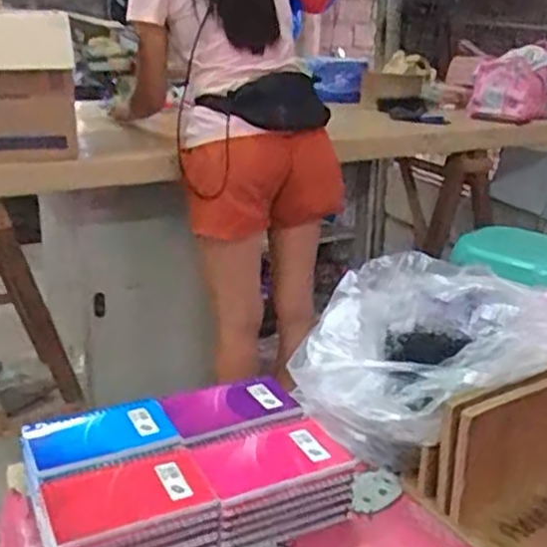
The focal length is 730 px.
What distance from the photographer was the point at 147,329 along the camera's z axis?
2.185m

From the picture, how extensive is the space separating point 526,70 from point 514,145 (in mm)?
222

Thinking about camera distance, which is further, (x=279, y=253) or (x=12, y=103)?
(x=279, y=253)

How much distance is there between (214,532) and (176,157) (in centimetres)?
111.8

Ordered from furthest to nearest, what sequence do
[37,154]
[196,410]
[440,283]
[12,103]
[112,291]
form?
[112,291] → [37,154] → [12,103] → [440,283] → [196,410]

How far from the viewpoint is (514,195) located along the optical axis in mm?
2295

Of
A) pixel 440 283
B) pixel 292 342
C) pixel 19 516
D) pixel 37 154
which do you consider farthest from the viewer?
pixel 292 342

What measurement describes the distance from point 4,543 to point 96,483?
4.96 inches

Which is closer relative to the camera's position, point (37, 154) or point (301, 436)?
point (301, 436)

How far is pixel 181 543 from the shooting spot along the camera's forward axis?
24.71 inches

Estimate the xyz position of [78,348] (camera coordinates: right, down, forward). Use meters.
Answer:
(-0.583, 0.222, 2.229)

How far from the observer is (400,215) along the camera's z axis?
271.9 centimetres

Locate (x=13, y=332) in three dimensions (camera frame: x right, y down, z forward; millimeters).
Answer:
(-852, 191, 2450)

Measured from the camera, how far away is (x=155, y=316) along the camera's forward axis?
2.167m

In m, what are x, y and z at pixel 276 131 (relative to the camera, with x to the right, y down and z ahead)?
(0.006, -0.288, 1.471)

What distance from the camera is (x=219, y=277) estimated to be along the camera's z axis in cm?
202.3

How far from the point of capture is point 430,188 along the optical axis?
2.560 meters

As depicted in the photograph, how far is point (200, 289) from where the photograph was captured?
2.074 meters

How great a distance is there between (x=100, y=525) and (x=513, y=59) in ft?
6.340

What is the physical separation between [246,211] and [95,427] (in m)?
0.877

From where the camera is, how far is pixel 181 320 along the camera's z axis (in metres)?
2.135

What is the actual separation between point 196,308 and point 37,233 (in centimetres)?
52.7
